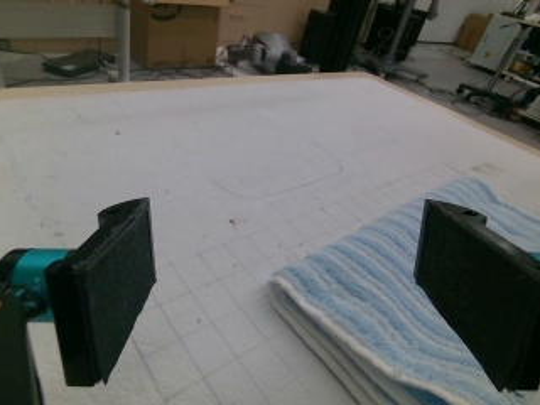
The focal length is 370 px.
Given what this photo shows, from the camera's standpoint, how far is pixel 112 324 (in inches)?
2.81

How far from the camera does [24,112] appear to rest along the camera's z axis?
12.99 inches

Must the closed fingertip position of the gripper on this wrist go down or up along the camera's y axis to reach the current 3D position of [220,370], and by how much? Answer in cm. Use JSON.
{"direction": "down", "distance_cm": 7.4}

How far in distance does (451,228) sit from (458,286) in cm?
1.3

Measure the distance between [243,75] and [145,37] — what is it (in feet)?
2.209

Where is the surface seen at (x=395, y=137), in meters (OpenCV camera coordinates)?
(0.160, -0.083, 0.478)

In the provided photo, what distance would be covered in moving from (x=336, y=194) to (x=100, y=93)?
282 mm

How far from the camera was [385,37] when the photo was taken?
3.647 metres

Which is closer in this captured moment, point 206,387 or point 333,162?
point 206,387

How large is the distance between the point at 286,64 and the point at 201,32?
0.609 metres

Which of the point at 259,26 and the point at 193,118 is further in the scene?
the point at 259,26

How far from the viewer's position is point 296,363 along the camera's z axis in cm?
18.9

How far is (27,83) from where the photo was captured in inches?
71.09

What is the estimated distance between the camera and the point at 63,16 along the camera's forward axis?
5.250ft

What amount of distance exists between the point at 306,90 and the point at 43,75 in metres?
1.961

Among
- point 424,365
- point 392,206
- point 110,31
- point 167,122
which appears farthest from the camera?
point 110,31

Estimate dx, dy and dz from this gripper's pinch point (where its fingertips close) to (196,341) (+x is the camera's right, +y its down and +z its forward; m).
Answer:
(-0.041, 0.064, 0.072)

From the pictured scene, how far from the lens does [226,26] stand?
2.719 meters

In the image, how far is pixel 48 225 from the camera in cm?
22.6

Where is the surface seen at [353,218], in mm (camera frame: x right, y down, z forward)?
(69, 13, 308)

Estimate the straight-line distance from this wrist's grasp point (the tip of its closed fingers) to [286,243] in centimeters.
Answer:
15.0

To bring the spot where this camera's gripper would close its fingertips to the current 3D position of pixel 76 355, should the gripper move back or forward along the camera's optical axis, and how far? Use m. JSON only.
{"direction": "back", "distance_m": 0.050}

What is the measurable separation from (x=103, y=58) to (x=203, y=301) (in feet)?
7.704

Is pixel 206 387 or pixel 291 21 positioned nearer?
pixel 206 387

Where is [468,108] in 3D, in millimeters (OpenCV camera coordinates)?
(1696, -804, 3221)

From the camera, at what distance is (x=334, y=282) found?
231 millimetres

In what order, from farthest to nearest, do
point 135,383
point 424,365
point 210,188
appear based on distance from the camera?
point 210,188 > point 424,365 > point 135,383
